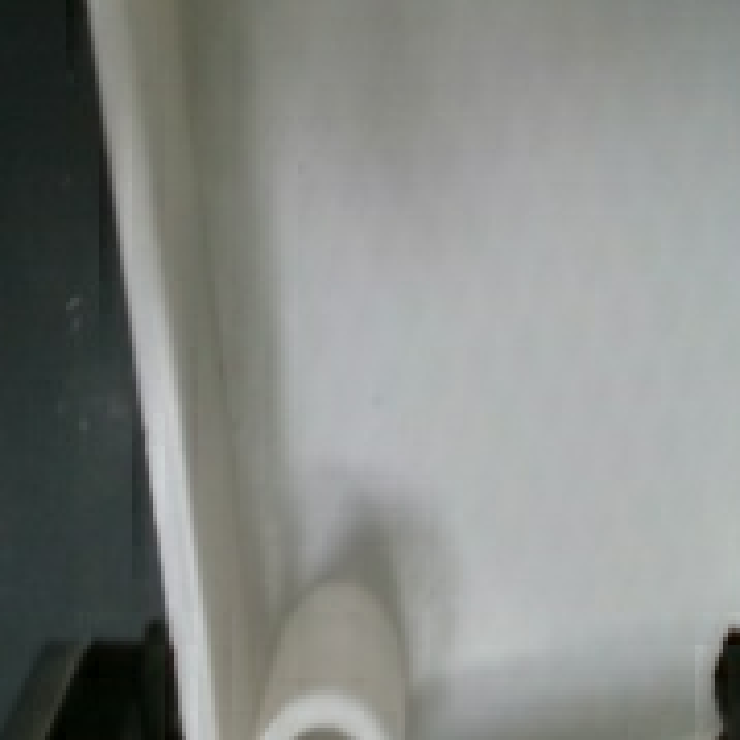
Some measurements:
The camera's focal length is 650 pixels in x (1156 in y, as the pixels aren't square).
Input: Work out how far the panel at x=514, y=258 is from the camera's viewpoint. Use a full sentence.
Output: The photo places the panel at x=514, y=258 at a depth of 0.143 m.
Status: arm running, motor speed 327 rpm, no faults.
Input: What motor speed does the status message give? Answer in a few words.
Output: 327 rpm
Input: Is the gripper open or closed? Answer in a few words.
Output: It is open
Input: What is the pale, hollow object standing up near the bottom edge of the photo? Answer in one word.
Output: Tube
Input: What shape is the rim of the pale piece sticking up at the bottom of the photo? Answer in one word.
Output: Round
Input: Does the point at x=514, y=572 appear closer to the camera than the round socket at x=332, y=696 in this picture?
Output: No.
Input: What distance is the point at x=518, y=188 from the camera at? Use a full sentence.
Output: The point at x=518, y=188 lies at roughly 0.141 m from the camera.
